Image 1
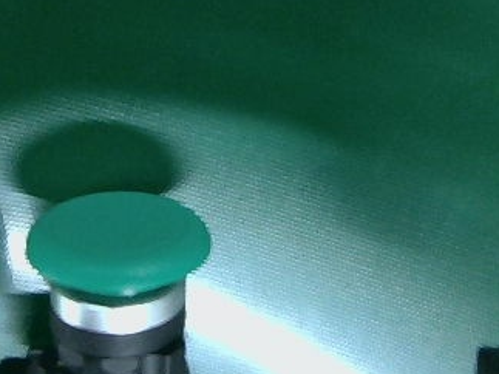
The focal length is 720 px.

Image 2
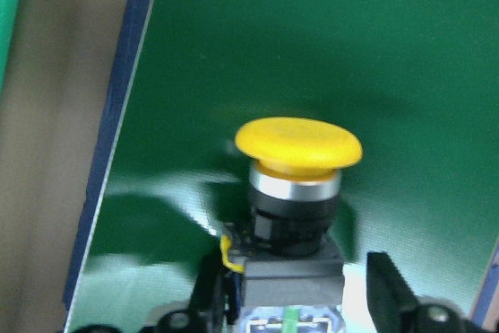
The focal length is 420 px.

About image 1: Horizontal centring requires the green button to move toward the right.
